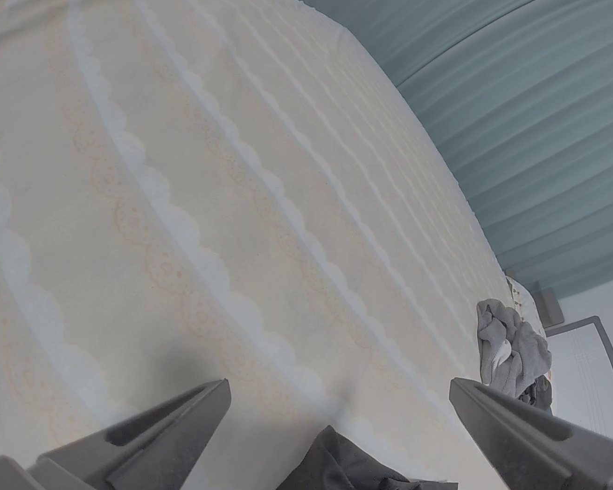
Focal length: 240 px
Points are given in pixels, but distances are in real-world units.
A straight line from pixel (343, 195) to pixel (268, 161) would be 8.4cm long.
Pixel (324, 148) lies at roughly 25.4cm from the camera.
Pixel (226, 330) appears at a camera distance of 11.6cm.
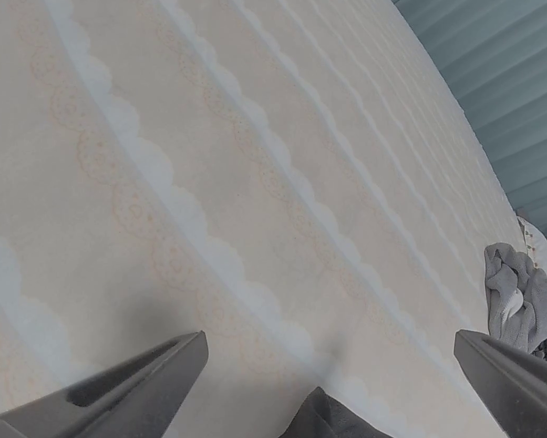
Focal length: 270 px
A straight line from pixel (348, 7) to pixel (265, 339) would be 52.1cm long.
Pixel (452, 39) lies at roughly 96.5cm from the camera.
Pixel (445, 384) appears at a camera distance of 20.3cm.
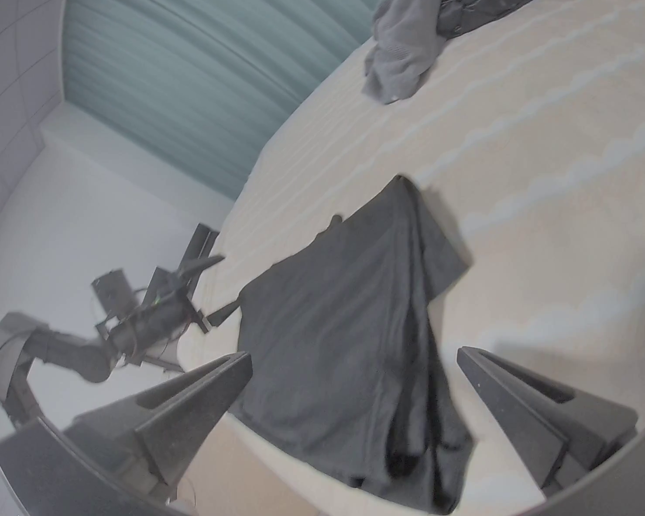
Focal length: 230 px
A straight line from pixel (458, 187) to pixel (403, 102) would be 20.0cm long.
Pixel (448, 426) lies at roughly 9.3cm from the camera.
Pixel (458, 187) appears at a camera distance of 14.8cm.
